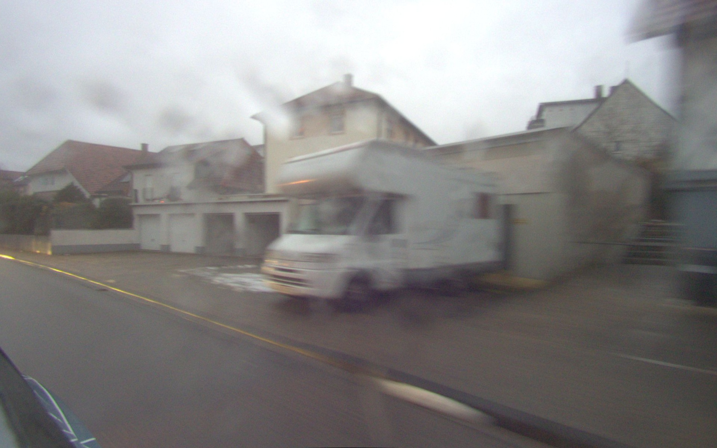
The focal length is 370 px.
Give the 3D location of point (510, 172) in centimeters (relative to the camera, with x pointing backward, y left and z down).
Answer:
(-996, -422, -131)

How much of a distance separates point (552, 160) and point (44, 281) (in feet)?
49.0

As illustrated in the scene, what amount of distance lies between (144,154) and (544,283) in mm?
48164

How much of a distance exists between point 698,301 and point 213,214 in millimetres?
18288

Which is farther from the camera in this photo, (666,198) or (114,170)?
(114,170)

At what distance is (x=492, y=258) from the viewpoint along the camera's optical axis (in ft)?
29.7

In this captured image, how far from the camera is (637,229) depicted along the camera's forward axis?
12418 millimetres

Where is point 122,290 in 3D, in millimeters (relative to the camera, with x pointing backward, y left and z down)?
(-9329, 5778, 1639)

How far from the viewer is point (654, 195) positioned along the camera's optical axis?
13804 millimetres

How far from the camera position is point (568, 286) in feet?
26.1

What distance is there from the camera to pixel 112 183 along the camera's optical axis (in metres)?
39.7

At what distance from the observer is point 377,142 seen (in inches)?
247

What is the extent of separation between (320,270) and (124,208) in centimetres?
2082

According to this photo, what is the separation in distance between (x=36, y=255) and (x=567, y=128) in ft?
89.1

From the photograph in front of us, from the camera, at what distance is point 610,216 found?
1086 centimetres

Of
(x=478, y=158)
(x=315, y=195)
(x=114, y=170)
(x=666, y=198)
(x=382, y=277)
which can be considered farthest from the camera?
(x=114, y=170)

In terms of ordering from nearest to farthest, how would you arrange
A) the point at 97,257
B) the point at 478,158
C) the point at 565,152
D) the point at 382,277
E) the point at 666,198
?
1. the point at 382,277
2. the point at 565,152
3. the point at 478,158
4. the point at 666,198
5. the point at 97,257

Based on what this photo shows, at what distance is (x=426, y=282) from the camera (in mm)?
7104

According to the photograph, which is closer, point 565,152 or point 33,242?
point 565,152

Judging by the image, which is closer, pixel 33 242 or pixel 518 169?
pixel 518 169

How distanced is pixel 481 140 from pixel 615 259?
5.27 meters

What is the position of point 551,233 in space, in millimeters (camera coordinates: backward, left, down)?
(-9096, -4845, 254)

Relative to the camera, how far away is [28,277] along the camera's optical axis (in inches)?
492
